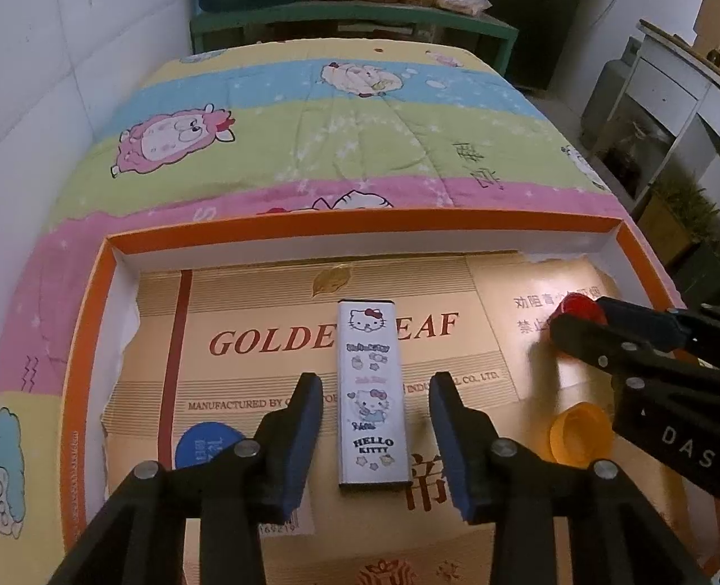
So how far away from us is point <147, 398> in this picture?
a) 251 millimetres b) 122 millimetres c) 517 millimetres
b
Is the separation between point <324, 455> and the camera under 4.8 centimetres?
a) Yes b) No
b
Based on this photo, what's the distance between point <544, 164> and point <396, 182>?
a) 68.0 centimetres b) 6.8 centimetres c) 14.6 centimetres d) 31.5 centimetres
c
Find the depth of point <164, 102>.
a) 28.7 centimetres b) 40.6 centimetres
a
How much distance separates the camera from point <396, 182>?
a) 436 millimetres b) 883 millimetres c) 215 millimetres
c
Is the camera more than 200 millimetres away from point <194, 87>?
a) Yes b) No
a
